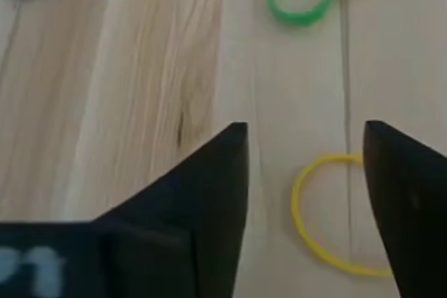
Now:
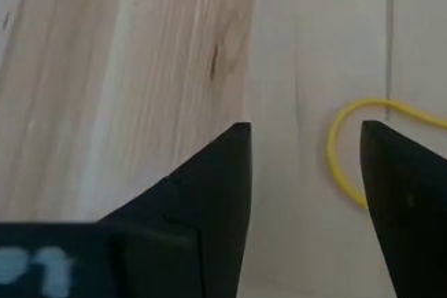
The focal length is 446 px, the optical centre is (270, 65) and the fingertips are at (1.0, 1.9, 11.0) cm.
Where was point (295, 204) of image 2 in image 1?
[262, 264]
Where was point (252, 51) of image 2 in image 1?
[216, 114]
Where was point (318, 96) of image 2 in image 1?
[281, 155]
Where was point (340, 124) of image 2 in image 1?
[303, 183]
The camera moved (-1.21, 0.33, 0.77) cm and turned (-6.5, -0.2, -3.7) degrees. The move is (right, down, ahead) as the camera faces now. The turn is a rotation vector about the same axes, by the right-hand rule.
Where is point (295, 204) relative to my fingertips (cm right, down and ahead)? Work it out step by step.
In image 1: (262, 264)
Lens distortion: small
Without the rotation = (262, 264) rotated by (6.5, 0.2, 3.7) degrees = (253, 205)
Shift in x = 253 − 295 = -42 px
Pixels from centre = 253 − 270 = -17 px
Depth = (focal length × move right − pixels from centre × move ahead) ÷ shift = (446 × (-1.21) − (-17) × 0.77) ÷ (-42) = (-539.66 − (-13.09)) ÷ (-42) = -526.57 ÷ (-42) = 12.5 cm
Right of the camera = (x − centre x) × depth ÷ focal length = (295 − 270) × 12.5 ÷ 446 = 0.7 cm
Down from the camera = (y − centre y) × depth ÷ focal length = (204 − 65) × 12.5 ÷ 446 = 3.9 cm
Offset = (right, down, depth) − fingertips = (0.7, 3.9, 12.5) − (1.0, 1.9, 11.0) = (-0.3, 2.0, 1.5) cm
Between the fingers? no
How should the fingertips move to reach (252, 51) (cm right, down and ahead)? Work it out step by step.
In image 1: (216, 114)
Lens distortion: small
Without the rotation = (216, 114) rotated by (6.5, 0.2, 3.7) degrees = (216, 60)
Shift in x = 216 − 252 = -36 px
Pixels from centre = 216 − 270 = -54 px
Depth = (focal length × move right − pixels from centre × move ahead) ÷ shift = (446 × (-1.21) − (-54) × 0.77) ÷ (-36) = (-539.66 − (-41.58)) ÷ (-36) = -498.08 ÷ (-36) = 13.8 cm
Right of the camera = (x − centre x) × depth ÷ focal length = (252 − 270) × 13.8 ÷ 446 = -0.6 cm
Down from the camera = (y − centre y) × depth ÷ focal length = (51 − 65) × 13.8 ÷ 446 = -0.4 cm
Offset = (right, down, depth) − fingertips = (-0.6, -0.4, 13.8) − (1.0, 1.9, 11.0) = (-1.6, -2.3, 2.8) cm
Between the fingers? no
